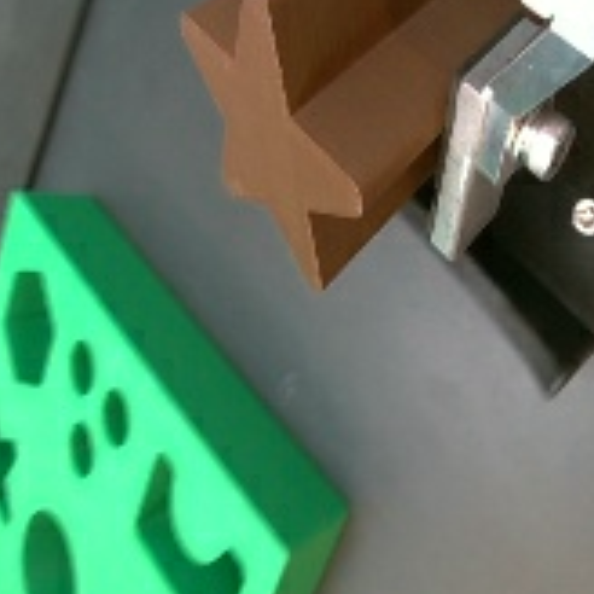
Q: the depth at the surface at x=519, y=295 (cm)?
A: Looks like 17.3 cm.
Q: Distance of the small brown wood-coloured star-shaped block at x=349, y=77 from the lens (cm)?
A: Maybe 12.3 cm.
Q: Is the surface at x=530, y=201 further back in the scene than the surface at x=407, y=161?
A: Yep
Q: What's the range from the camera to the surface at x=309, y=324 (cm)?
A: The surface at x=309, y=324 sits about 27.8 cm away.
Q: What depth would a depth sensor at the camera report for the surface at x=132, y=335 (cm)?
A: Roughly 28.8 cm from the viewpoint.
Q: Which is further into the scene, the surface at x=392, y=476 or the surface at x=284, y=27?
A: The surface at x=392, y=476 is further away.
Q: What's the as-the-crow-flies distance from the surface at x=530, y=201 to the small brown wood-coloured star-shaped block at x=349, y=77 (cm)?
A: 11.4 cm or so.
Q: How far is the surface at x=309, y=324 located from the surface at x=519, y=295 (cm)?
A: Approximately 12.3 cm.
